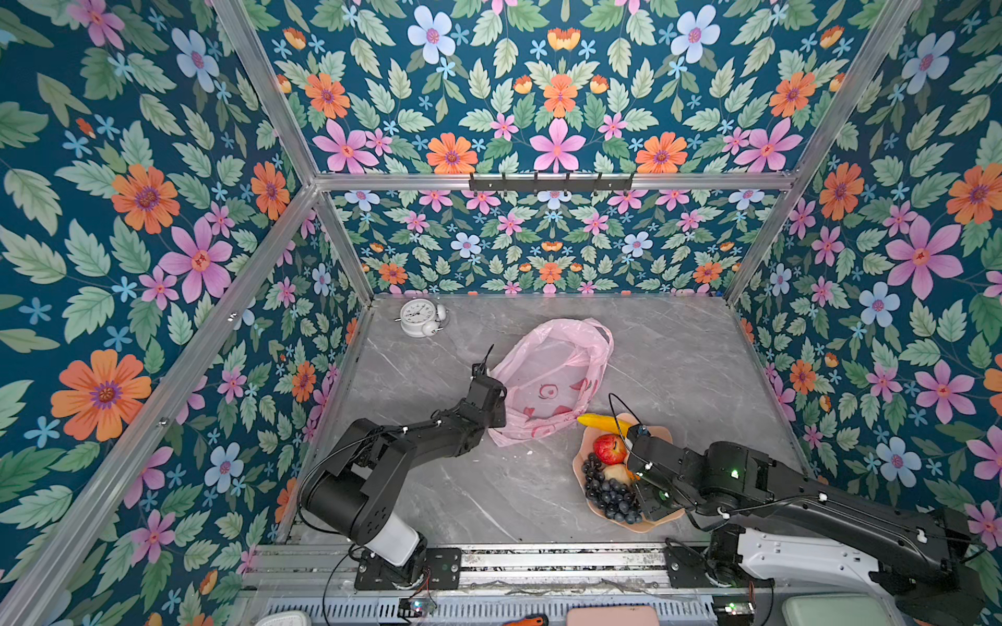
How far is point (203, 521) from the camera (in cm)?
66.6
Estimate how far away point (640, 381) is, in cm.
103.2
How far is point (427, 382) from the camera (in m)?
1.03
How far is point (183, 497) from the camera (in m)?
0.63
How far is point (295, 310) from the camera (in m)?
0.92
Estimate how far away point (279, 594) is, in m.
0.73
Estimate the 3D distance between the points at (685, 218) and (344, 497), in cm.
102.4
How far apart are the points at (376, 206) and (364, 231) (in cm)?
10.0
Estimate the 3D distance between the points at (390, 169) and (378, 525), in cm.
80.1
